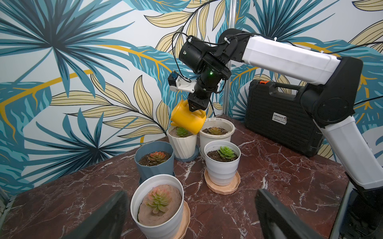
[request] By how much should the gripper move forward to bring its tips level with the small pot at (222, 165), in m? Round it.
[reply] 0.26 m
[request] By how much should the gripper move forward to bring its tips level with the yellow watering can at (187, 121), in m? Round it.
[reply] 0.39 m
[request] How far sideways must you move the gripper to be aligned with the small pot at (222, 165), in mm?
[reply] right by 102 mm
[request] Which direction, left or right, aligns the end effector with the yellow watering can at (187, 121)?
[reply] left
